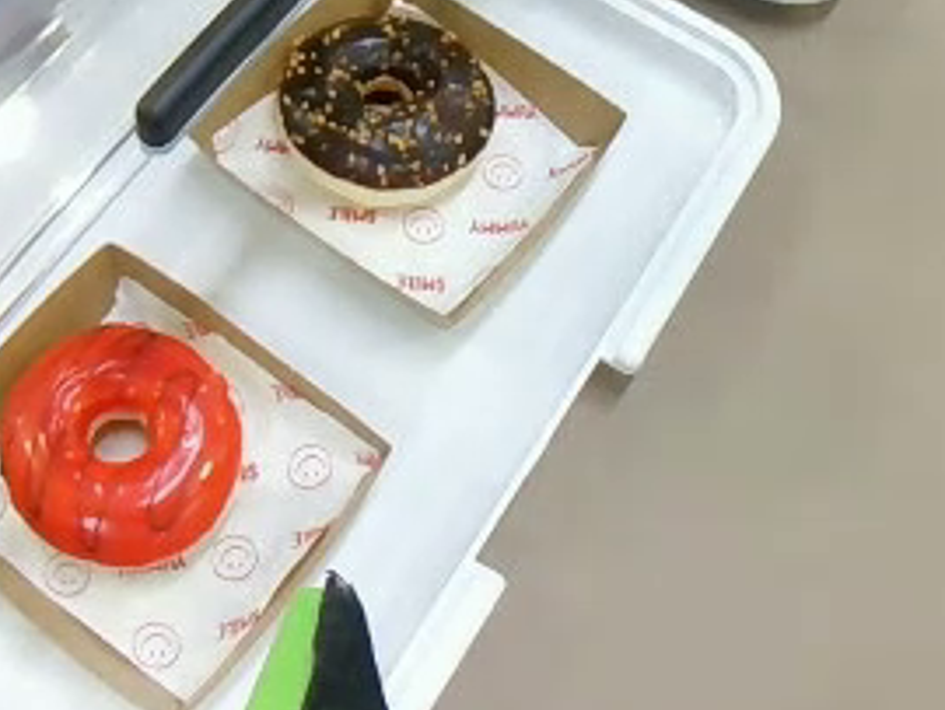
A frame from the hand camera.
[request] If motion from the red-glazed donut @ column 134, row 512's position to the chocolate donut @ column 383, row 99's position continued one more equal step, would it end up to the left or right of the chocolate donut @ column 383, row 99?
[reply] right
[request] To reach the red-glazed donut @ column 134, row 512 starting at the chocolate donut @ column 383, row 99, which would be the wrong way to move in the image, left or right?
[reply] right
